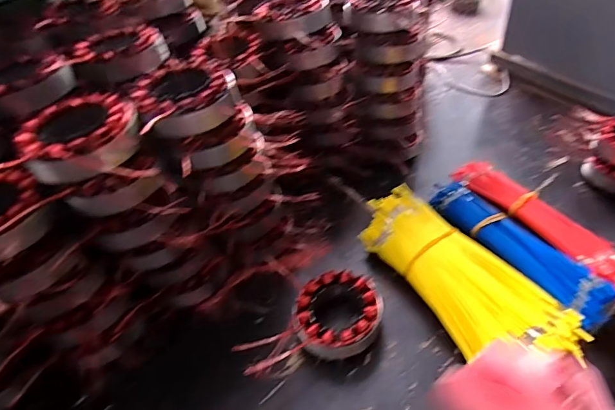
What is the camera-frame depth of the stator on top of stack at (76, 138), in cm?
34.6
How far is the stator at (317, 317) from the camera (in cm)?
42.1
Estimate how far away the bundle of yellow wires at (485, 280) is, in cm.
45.1
